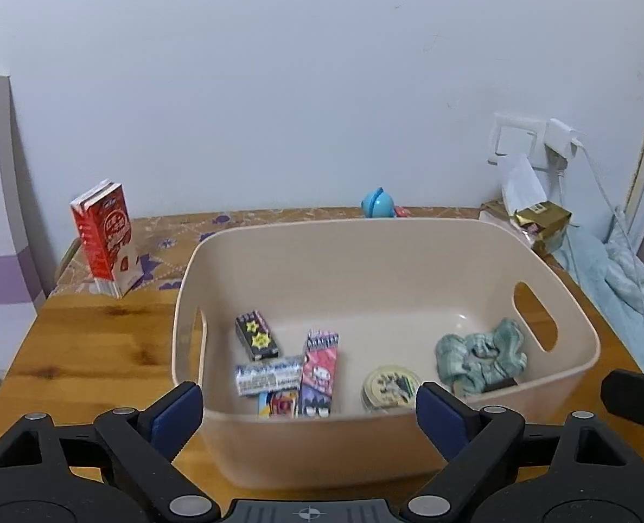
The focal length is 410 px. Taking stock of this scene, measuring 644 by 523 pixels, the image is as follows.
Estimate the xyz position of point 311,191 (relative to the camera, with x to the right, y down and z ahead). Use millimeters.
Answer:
(-16, -113, 648)

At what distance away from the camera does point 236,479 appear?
25.1 cm

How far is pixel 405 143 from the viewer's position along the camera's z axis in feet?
2.019

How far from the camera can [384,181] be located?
65.0cm

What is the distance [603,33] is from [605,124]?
0.603 feet

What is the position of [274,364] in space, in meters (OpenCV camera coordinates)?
(-0.039, 0.085, 0.326)

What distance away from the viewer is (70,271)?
0.498 metres

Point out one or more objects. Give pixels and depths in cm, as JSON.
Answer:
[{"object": "round tin", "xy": [390, 386], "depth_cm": 34.1}, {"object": "green scrunchie", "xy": [480, 354], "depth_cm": 35.0}, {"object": "blue round toy", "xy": [378, 202], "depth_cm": 55.1}, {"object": "beige plastic basket", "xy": [365, 226], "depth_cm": 37.5}, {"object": "red carton", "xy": [105, 235], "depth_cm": 41.1}, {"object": "tissue pack", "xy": [534, 219], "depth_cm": 52.0}]

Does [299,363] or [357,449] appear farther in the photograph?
[299,363]

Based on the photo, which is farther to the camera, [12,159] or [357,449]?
[12,159]

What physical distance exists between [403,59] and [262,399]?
501 millimetres

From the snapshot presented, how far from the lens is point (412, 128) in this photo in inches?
23.71

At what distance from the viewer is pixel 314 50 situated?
52.3 centimetres

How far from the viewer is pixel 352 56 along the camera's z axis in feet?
1.750

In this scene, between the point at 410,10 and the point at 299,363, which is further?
the point at 410,10

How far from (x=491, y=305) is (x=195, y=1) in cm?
54.6

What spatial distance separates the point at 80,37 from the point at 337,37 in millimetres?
384

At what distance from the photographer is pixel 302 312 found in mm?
412
